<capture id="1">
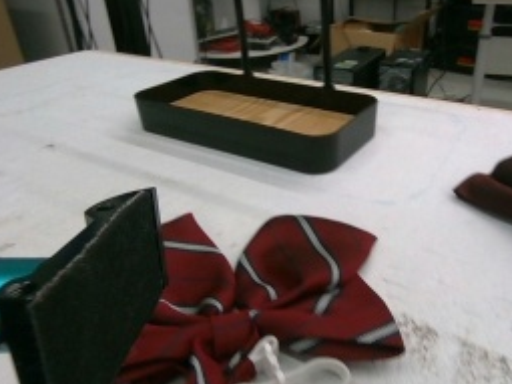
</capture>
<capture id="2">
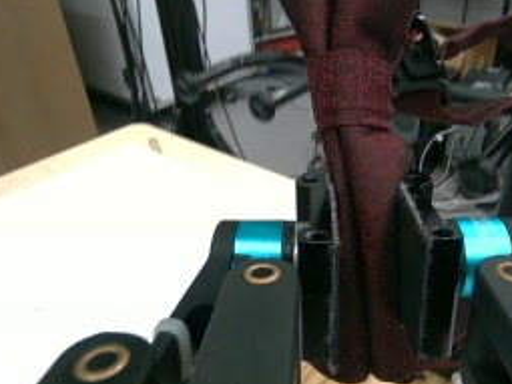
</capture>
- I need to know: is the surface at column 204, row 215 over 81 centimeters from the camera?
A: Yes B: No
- B
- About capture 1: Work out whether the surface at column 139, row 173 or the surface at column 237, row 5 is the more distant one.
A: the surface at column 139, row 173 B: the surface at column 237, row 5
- B
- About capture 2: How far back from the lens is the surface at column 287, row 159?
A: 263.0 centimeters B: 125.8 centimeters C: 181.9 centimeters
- C
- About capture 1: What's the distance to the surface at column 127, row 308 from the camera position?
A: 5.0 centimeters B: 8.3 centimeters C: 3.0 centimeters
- B
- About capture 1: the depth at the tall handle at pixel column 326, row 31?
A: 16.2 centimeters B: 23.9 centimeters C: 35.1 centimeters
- C
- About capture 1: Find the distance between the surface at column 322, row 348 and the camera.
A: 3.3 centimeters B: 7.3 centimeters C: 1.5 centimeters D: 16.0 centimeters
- D
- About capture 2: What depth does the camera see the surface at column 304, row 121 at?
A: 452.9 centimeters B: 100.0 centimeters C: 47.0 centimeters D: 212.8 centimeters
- D
